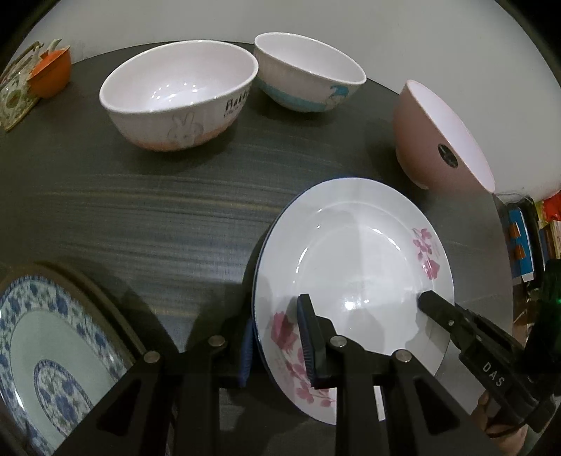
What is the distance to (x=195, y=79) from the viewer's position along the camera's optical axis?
15.2 cm

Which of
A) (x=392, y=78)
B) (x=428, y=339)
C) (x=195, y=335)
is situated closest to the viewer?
(x=195, y=335)

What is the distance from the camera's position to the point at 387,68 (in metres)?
0.27

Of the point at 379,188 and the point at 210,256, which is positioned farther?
the point at 379,188

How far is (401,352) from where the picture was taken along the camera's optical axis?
2.51 inches

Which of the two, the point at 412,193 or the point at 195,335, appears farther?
the point at 412,193

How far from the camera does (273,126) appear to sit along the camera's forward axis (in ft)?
0.56

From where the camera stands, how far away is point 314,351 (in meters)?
0.07

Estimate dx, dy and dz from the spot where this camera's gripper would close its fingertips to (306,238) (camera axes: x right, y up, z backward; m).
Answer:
(0.018, 0.035, -0.001)

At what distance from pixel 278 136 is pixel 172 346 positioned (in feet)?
0.56

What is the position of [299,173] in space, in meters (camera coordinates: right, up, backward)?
(0.017, 0.050, -0.159)

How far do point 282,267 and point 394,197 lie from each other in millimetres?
103

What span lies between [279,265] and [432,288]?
13.5 centimetres

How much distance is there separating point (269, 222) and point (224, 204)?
0.103 feet

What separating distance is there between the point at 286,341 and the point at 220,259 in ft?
0.20

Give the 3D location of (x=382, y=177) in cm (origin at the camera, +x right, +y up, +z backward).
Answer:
(10.1, 5.9, -18.4)

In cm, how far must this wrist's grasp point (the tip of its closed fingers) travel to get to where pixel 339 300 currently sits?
4.0

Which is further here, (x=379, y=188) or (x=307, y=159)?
(x=307, y=159)

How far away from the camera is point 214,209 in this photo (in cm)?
13.4

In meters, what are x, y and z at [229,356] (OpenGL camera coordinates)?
(-0.018, -0.043, -0.070)

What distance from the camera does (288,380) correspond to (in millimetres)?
92

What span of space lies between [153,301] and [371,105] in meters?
0.32

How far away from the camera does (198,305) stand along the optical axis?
11.3 centimetres

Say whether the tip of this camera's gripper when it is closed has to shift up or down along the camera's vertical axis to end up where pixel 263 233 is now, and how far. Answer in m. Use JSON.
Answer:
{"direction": "up", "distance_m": 0.038}

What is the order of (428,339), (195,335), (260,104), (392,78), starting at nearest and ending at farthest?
(195,335), (428,339), (260,104), (392,78)

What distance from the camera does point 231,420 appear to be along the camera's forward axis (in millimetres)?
93

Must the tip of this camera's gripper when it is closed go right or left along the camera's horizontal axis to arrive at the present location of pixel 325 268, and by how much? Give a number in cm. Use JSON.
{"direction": "right", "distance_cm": 3.0}
